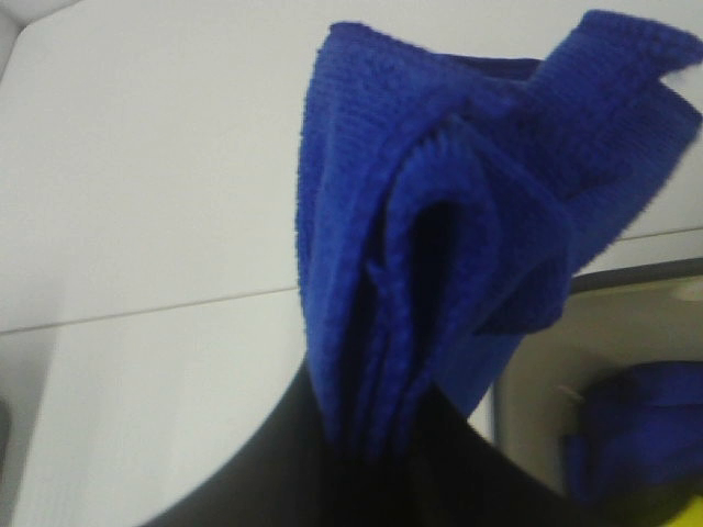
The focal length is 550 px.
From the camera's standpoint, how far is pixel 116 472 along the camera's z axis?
1.967 ft

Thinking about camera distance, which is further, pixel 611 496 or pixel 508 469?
pixel 611 496

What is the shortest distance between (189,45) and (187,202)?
0.288m

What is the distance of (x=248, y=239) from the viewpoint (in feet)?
2.114

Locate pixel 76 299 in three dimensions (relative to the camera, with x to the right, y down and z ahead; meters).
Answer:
(-0.366, 0.073, 0.737)

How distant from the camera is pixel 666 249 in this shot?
44.0 centimetres

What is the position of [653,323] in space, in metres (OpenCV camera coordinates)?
(0.198, 0.052, 0.365)

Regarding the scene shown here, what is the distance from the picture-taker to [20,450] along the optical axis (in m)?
0.676

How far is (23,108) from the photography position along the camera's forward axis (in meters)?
1.002

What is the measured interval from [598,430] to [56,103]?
96.7 cm

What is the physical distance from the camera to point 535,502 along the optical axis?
6.5cm

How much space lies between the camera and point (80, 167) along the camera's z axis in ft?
2.794

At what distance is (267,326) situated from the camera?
586mm

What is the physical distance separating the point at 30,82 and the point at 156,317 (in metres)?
0.646

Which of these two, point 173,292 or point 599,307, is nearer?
point 599,307

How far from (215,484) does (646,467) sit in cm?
35.0

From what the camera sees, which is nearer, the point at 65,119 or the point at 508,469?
the point at 508,469

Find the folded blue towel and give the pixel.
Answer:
(439,220)
